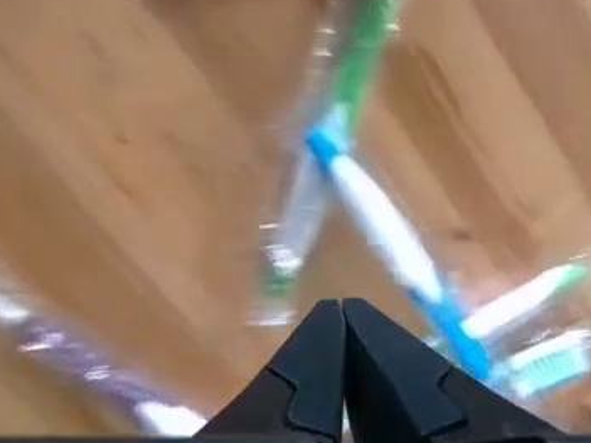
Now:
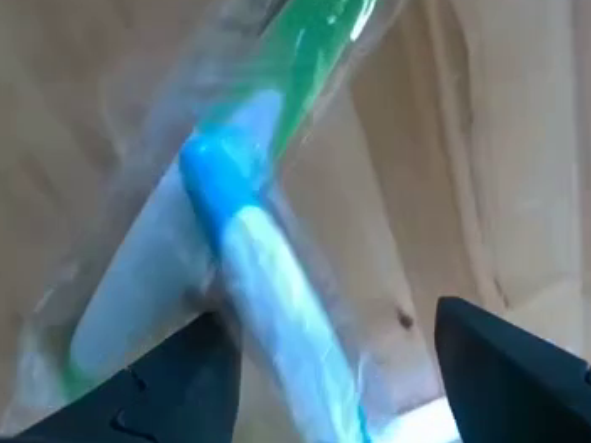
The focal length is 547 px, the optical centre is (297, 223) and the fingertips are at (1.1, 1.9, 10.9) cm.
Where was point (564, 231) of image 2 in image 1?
[551, 159]
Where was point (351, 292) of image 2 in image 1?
[423, 215]
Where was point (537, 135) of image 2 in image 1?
[501, 103]
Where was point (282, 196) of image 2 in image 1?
[365, 157]
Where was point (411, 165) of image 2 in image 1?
[432, 137]
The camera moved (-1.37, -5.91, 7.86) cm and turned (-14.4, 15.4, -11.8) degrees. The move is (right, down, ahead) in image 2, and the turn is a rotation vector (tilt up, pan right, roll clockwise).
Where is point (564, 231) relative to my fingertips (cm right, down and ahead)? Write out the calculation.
Same point in image 1: (551, 159)
Lens distortion: small
Corrected for the turn = (551, 159) rotated by (14.4, -15.4, 11.8) degrees = (418, 63)
Disparity in y = 63 − 231 = -168 px
Pixels from centre = 63 − 223 = -160 px
Depth = (focal length × move down − pixels from centre × move ahead) ÷ disparity = (547 × (-5.91) − (-160) × 7.86) ÷ (-168) = (-3232.77 − (-1257.6)) ÷ (-168) = -1975.17 ÷ (-168) = 11.8 cm
Right of the camera = (x − centre x) × depth ÷ focal length = (564 − 297) × 11.8 ÷ 547 = 5.8 cm
Down from the camera = (y − centre y) × depth ÷ focal length = (231 − 223) × 11.8 ÷ 547 = 0.2 cm
From the fingertips = (right, down, depth) − fingertips = (5.8, 0.2, 11.8) − (1.1, 1.9, 10.9) = (4.7, -1.7, 0.9) cm
Is that point where the fingertips would close? maybe
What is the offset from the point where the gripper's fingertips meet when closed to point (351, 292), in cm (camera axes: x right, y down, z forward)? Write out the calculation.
Same point in image 1: (423, 215)
Lens distortion: small
Corrected for the turn = (423, 215) rotated by (14.4, -15.4, 11.8) degrees = (289, 88)
Disparity in y = 88 − 292 = -204 px
Pixels from centre = 88 − 223 = -135 px
Depth = (focal length × move down − pixels from centre × move ahead) ÷ disparity = (547 × (-5.91) − (-135) × 7.86) ÷ (-204) = (-3232.77 − (-1061.1)) ÷ (-204) = -2171.67 ÷ (-204) = 10.6 cm
Right of the camera = (x − centre x) × depth ÷ focal length = (351 − 297) × 10.6 ÷ 547 = 1.0 cm
Down from the camera = (y − centre y) × depth ÷ focal length = (292 − 223) × 10.6 ÷ 547 = 1.3 cm
From the fingertips = (right, down, depth) − fingertips = (1.0, 1.3, 10.6) − (1.1, 1.9, 10.9) = (-0.1, -0.6, -0.3) cm
Is that point where the fingertips would close? yes
